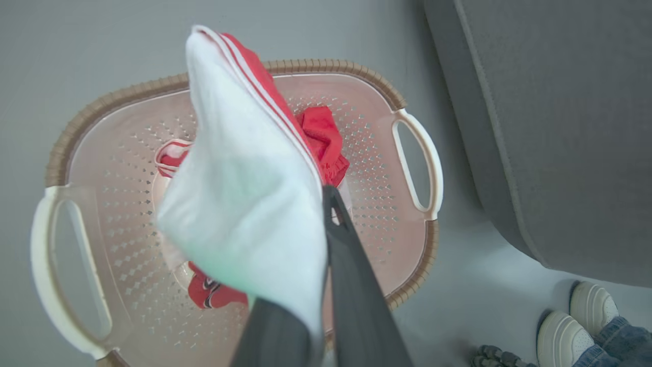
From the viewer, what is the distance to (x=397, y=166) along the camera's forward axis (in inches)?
10.86

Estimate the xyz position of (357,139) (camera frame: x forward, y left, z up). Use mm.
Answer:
(318, -40, 45)

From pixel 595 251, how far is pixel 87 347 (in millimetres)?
461

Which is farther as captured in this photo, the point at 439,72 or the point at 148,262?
the point at 439,72

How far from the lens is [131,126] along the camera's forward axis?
204 millimetres

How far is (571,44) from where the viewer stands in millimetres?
242

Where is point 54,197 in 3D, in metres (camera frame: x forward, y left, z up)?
(0.147, 0.171, -0.014)

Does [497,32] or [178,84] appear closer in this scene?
[178,84]

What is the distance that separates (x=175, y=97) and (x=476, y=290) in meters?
0.535

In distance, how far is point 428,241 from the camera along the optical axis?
0.793 ft

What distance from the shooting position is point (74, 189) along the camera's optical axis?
0.539 ft

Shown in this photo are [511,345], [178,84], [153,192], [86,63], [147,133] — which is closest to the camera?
[178,84]

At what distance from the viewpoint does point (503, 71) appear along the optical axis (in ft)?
1.024

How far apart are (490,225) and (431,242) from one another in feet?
0.980

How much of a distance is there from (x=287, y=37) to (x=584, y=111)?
380 millimetres

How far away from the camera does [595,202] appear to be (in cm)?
24.9

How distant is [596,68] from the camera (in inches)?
8.98
